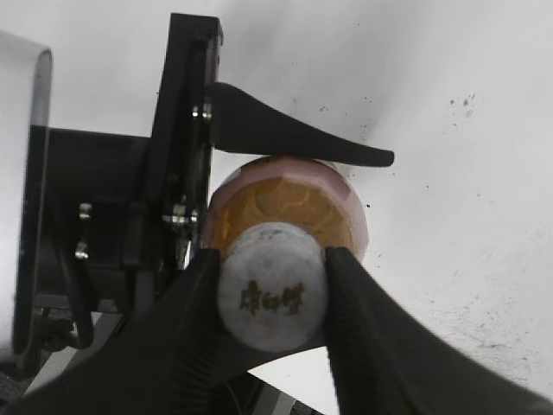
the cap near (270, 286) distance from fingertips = 2 cm.
